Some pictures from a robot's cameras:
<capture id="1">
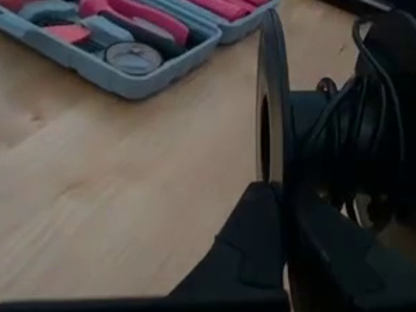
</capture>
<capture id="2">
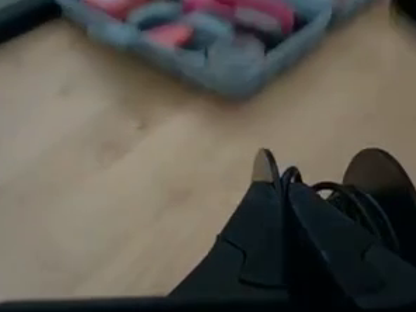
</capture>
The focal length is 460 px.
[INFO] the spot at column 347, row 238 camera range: 0.08 metres.
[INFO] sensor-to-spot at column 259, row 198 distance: 0.09 metres.
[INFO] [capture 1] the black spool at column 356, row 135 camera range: 0.12 metres.
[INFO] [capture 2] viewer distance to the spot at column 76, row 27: 0.38 metres.
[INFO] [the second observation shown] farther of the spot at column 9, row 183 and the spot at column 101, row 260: The spot at column 9, row 183.
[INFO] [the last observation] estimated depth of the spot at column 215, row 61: 0.30 metres.
